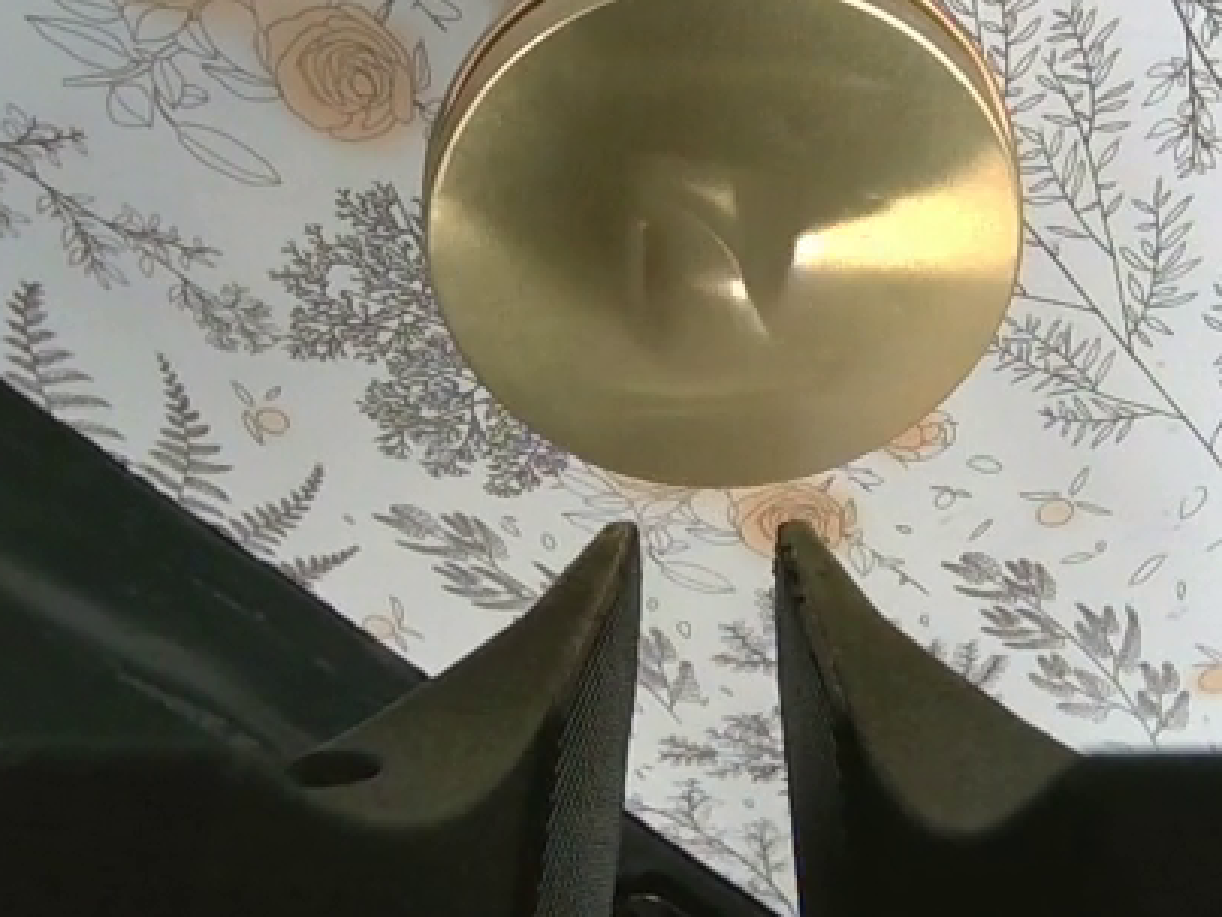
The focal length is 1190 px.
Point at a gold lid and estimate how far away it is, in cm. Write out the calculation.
Location: (725, 227)
Edges: (429, 208), (1018, 208)
Size in the image = 1018 − 429 = 589 px
Actual size ≈ 7.8 cm
Distance = focal length × actual size ÷ size in the image = 1190 × 7.8 ÷ 589 = 15.8 cm
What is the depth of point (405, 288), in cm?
24.7
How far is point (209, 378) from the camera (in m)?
0.262
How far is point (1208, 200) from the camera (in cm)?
23.6
